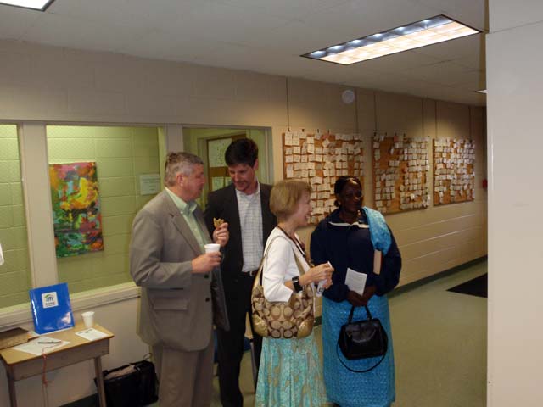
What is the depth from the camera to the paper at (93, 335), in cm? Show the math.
Opposite edges: (75, 333), (108, 336)
True size across the view: about 21.6 cm
Size in pixels = sqrt((108 - 75)^2 + (336 - 333)^2) = 33 px
Focal length: about 440 px
Distance from the camera = focal length * true size / size in pixels = 440 * 21.6 / 33 = 288.0 cm
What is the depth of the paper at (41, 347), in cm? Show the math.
Opposite edges: (12, 348), (69, 342)
True size across the view: about 35.8 cm
Size in pixels = sqrt((69 - 12)^2 + (348 - 342)^2) = 57 px
Distance from the camera = focal length * true size / size in pixels = 440 * 35.8 / 57 = 276.4 cm
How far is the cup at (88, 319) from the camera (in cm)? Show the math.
Opposite edges: (88, 311), (88, 328)
True size across the view: about 12.1 cm
Size in pixels = 328 - 311 = 17 px
Distance from the camera = focal length * true size / size in pixels = 440 * 12.1 / 17 = 313.2 cm
